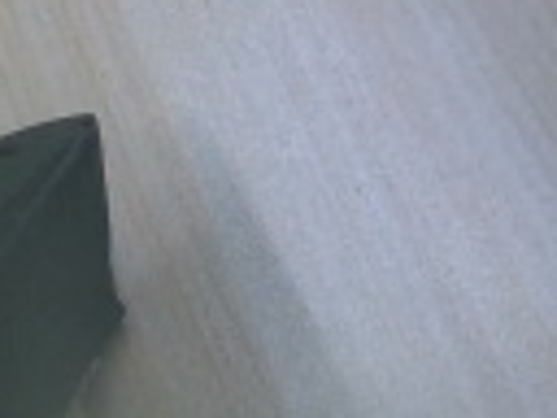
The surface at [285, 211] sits 4.3 in from the camera.
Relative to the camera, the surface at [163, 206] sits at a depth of 4.4 in.
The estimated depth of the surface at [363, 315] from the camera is 4.1 in.
